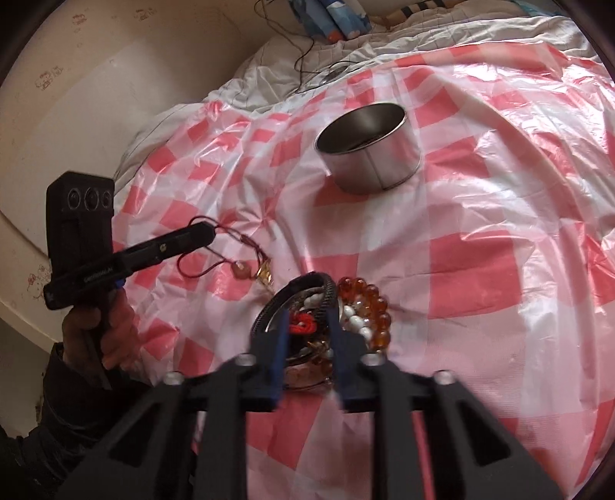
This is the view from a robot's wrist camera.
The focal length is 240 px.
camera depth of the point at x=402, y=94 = 272 millimetres
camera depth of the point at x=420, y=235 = 152 millimetres
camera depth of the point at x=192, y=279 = 295 millimetres
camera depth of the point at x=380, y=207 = 189 millimetres
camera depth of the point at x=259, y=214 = 325 millimetres
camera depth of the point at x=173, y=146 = 403 millimetres
